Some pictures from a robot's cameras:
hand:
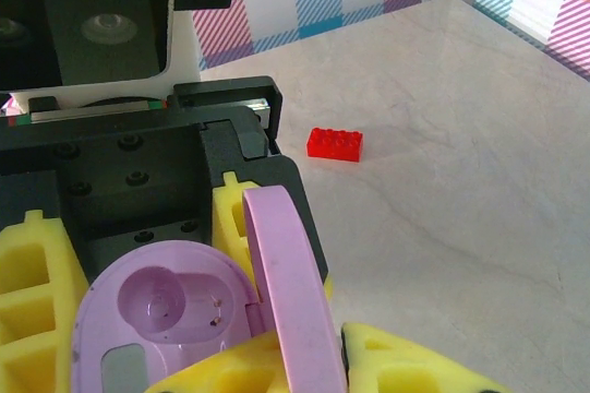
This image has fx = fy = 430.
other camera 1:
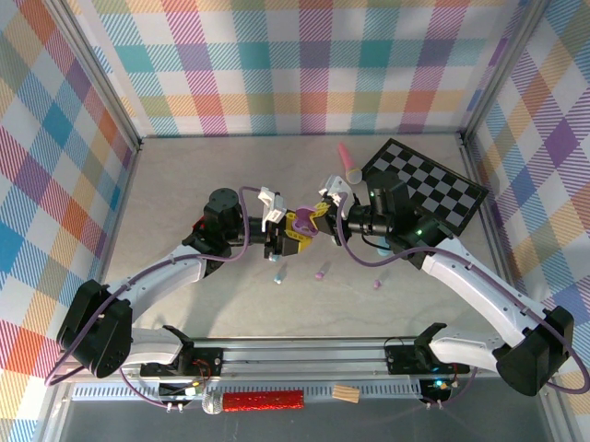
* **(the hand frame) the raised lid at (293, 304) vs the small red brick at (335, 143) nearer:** raised lid
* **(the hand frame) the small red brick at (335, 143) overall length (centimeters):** 6.6
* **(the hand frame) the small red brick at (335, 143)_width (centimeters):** 3.5
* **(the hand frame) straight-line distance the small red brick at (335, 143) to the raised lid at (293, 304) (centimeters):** 44.9
